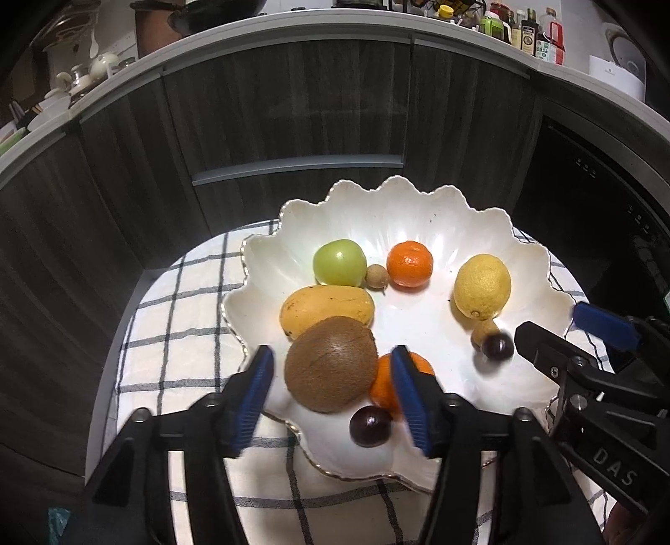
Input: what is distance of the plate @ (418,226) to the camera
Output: 278 mm.
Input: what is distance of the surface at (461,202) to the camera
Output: 250 mm.
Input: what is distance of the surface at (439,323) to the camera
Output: 219 mm.
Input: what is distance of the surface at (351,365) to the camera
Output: 140 mm.
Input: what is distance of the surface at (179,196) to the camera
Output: 642 mm.
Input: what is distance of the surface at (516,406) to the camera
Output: 139 mm.
